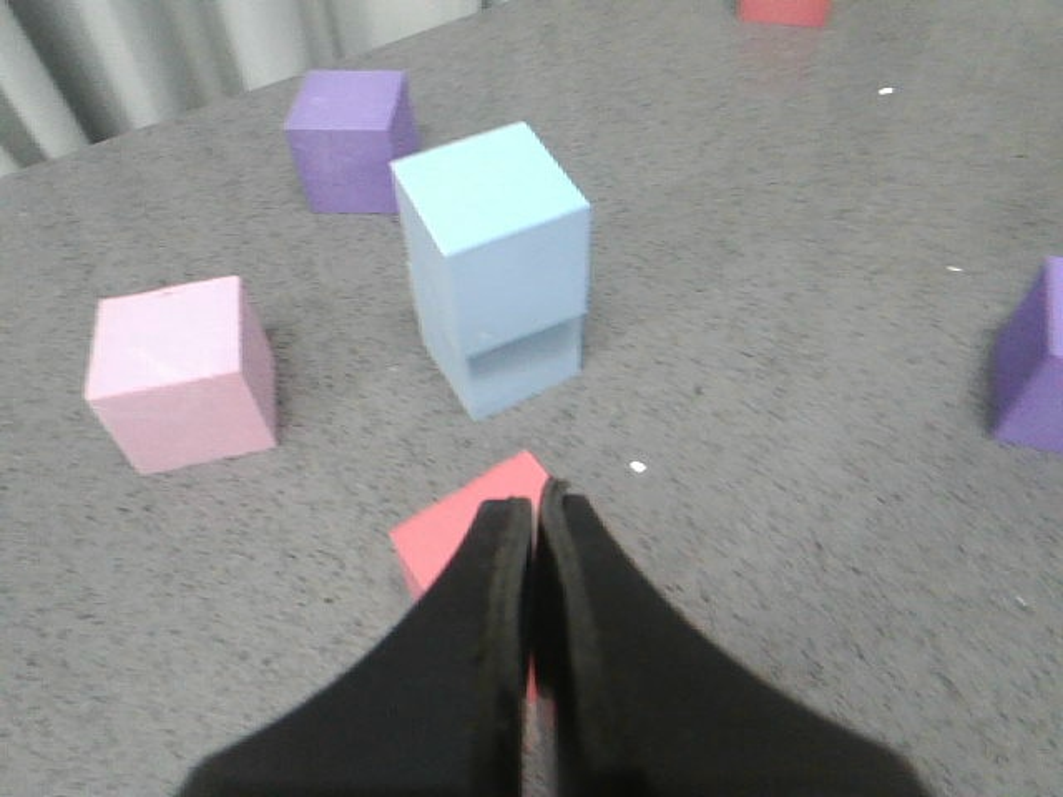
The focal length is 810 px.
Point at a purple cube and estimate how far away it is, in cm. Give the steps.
Position in the image: (349, 125)
Edges: (351, 72), (351, 211)
Size in pixels = 211 - 72 = 139 px
Actual size ≈ 8.0 cm
Depth = focal length · actual size / size in pixels = 810 · 8.0 / 139 = 46.6 cm
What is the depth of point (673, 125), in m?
0.540
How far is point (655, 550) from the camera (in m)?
0.345
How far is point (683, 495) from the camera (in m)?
0.361
